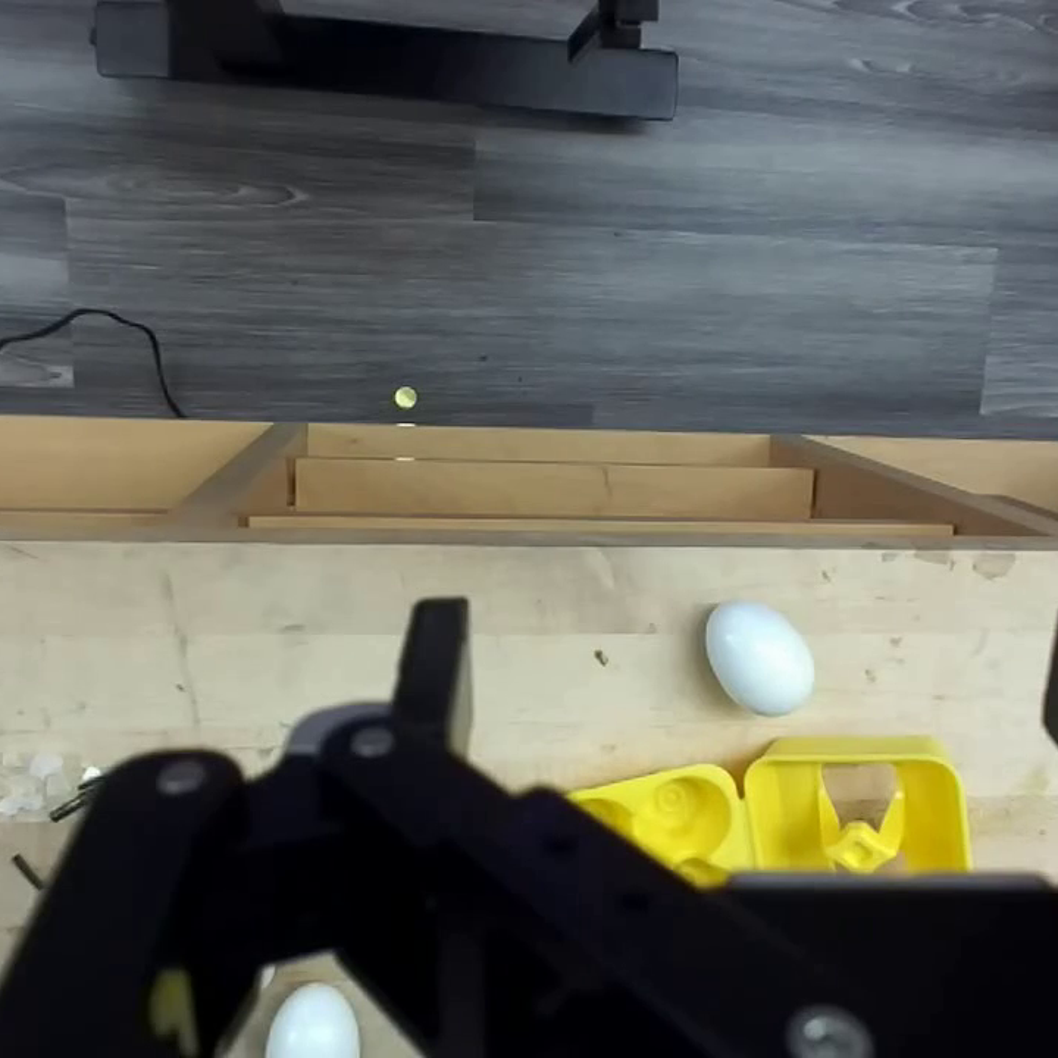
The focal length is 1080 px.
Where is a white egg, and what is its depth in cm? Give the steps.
Pixel: (754, 644)
Opposite edges: (712, 613), (801, 701)
Span in pixels = √((801 - 712)² + (701 - 613)²) = 125 px
True span ≈ 6.0 cm
Depth = focal length · true span / span in pixels = 1080 · 6.0 / 125 = 51.8 cm
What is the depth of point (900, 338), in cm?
166.1
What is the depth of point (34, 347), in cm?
145.5
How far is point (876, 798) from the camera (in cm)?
56.7
